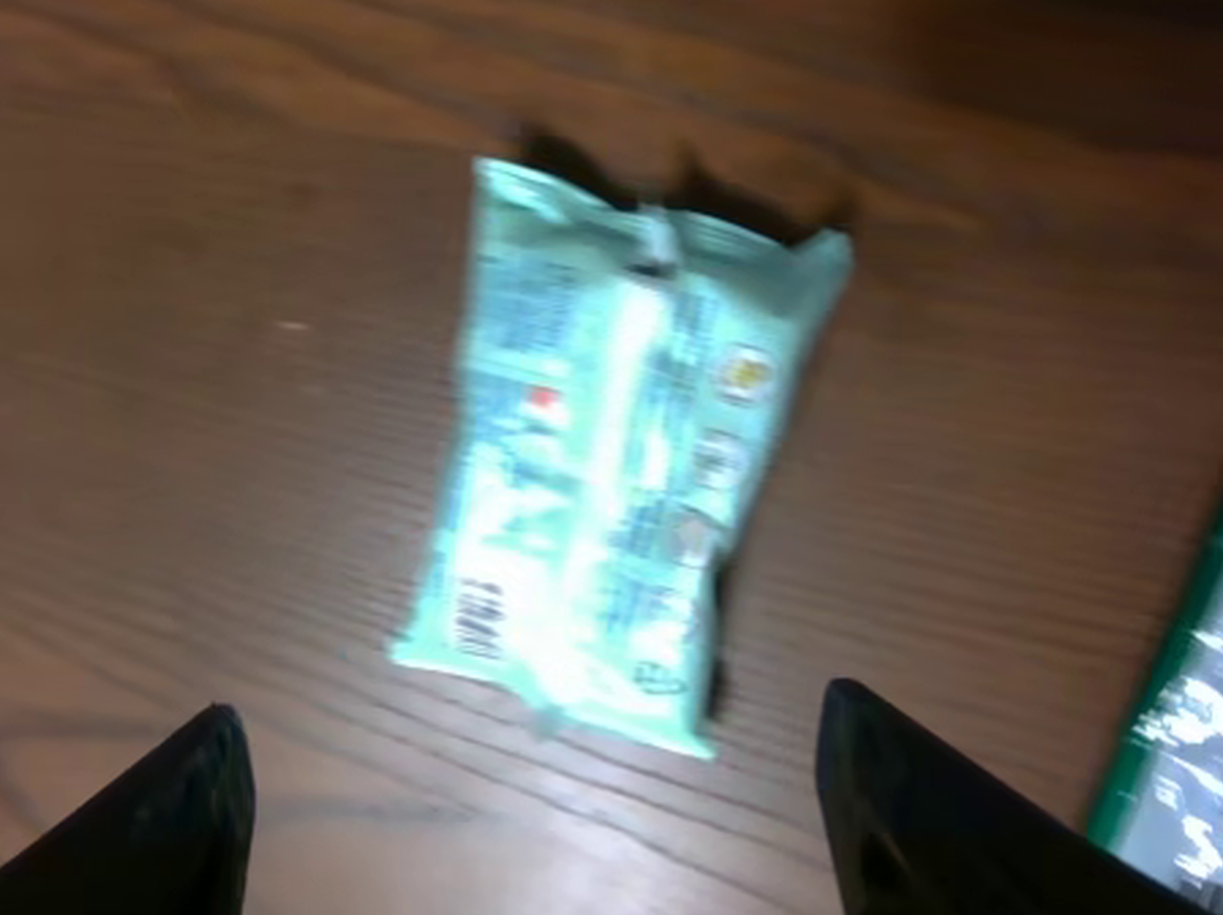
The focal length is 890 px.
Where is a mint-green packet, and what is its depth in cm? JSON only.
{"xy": [644, 314], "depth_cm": 18.7}
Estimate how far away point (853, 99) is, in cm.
19.1
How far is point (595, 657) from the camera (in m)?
0.205
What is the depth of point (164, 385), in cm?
25.3
